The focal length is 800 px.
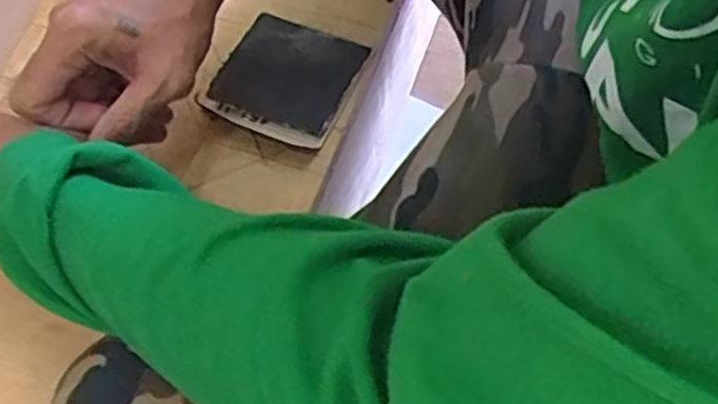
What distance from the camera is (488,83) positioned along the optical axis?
1.387 feet

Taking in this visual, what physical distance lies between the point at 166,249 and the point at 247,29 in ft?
1.036

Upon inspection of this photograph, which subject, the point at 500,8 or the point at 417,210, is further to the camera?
the point at 500,8

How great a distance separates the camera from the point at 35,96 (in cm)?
43.0

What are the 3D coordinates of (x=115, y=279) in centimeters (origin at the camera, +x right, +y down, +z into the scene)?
(-10.2, 3.2, 33.4)

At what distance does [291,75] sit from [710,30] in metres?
0.407

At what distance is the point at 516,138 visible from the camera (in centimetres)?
40.1

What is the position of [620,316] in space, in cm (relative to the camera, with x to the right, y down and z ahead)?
(5.4, 2.3, 16.7)

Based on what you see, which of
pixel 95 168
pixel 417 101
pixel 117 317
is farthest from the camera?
pixel 417 101

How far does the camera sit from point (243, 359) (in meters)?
0.284

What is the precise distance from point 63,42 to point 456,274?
294 millimetres

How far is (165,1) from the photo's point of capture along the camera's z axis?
1.426 ft

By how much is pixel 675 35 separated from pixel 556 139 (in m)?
0.185

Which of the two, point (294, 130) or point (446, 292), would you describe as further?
point (294, 130)

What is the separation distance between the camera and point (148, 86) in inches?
17.28

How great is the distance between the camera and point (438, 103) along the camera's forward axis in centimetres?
84.1

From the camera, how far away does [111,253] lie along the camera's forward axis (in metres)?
0.341

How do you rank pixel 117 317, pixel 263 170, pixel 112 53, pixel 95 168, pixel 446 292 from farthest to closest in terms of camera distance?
pixel 263 170 → pixel 112 53 → pixel 95 168 → pixel 117 317 → pixel 446 292

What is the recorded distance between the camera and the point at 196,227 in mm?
327

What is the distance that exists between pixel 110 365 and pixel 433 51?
574mm

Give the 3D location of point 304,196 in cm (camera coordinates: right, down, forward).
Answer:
(-3.7, -0.4, 53.8)

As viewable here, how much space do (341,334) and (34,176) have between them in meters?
0.193

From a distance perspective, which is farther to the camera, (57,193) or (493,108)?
(493,108)
